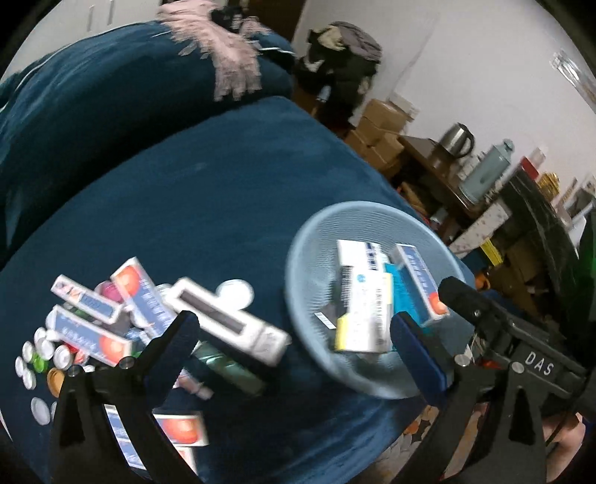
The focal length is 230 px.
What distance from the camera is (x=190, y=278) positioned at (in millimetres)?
283

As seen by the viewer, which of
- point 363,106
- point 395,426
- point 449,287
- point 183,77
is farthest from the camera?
point 363,106

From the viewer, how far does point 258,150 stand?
469mm

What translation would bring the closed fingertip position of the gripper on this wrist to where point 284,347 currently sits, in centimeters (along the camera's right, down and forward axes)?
(-1.5, 8.4, 12.5)

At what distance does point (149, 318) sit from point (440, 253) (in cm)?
39.4

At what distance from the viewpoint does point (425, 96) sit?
1.112m

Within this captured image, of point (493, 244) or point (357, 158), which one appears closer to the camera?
point (357, 158)

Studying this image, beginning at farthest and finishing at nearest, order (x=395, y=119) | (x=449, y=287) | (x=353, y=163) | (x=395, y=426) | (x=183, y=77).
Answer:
(x=395, y=119) → (x=353, y=163) → (x=183, y=77) → (x=395, y=426) → (x=449, y=287)

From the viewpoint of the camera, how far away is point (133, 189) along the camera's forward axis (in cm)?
34.0

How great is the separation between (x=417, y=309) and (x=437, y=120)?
148.6 centimetres

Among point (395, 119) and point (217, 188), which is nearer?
point (217, 188)

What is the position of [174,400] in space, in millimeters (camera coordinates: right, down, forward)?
(-138, 171, 189)

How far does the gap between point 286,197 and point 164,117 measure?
0.339m

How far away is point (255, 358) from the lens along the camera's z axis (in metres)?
0.220

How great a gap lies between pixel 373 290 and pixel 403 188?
1.080 metres

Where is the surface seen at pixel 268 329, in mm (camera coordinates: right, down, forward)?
(-31, 87, 234)

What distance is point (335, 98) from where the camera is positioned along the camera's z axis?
132.8 cm

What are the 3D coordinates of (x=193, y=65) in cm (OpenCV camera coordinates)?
(-23.7, -41.7, 36.0)

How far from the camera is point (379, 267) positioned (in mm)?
273

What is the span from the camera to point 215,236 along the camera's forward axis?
32.8cm

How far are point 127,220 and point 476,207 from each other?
4.078 ft

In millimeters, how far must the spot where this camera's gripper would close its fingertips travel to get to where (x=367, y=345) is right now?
124

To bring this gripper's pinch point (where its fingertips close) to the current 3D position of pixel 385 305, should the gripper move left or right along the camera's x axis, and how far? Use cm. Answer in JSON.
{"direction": "right", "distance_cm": 9.9}

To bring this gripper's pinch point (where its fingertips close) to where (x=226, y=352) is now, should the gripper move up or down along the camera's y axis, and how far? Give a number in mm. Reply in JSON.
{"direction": "down", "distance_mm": 84}

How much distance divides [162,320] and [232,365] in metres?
0.093

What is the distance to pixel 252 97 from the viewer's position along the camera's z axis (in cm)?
57.2
